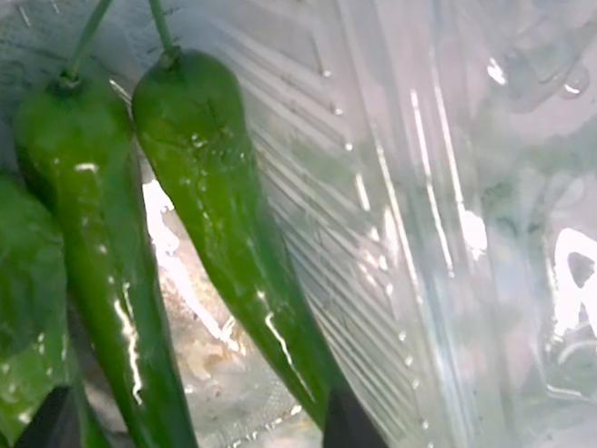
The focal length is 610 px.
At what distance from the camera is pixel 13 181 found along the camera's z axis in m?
0.108

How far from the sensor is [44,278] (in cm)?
10.9

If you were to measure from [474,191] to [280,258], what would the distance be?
7.2 cm

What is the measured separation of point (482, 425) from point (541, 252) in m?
0.063

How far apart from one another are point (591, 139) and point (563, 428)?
11.2 cm

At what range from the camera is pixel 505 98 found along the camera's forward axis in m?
0.173

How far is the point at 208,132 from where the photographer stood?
116 millimetres

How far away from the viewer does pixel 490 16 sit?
15.7 cm

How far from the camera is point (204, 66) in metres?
0.117

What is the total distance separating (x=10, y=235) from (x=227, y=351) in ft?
0.262

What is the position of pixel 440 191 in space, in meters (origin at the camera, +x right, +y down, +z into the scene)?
(0.037, -0.010, 0.179)

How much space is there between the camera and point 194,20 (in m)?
0.124

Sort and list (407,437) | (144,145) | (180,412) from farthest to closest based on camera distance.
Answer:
(407,437) > (180,412) > (144,145)

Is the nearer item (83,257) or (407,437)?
(83,257)

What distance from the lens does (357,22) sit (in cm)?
14.1

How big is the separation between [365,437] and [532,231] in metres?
0.128

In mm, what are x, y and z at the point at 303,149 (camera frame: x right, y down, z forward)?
(1, -18, 152)

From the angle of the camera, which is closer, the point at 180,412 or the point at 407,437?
the point at 180,412

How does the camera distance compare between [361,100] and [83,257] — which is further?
[361,100]

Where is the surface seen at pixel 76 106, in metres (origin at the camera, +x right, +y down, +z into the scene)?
(-0.042, -0.021, 0.109)

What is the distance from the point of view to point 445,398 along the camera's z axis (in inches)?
8.80

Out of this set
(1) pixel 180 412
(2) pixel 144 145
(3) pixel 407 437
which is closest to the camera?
(2) pixel 144 145
